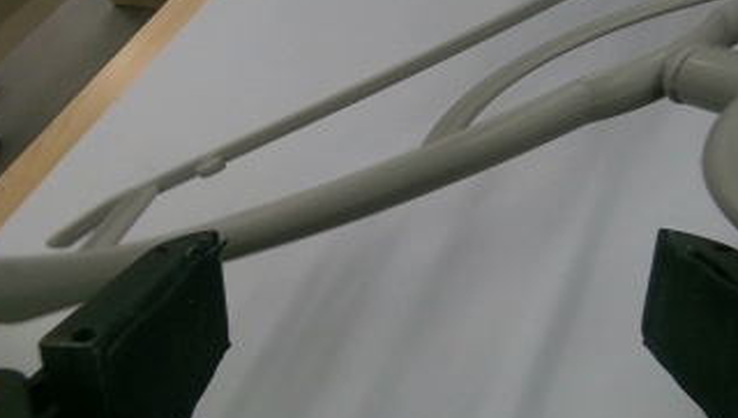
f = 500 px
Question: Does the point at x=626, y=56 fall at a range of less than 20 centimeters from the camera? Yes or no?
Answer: No.

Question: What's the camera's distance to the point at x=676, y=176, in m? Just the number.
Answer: 0.241

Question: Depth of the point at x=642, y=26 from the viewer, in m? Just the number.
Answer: 0.300

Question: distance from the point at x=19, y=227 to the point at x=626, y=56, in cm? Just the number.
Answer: 43.2

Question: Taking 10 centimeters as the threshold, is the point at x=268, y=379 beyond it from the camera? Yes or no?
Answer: Yes.

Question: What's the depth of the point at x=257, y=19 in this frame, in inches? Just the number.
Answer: 17.3

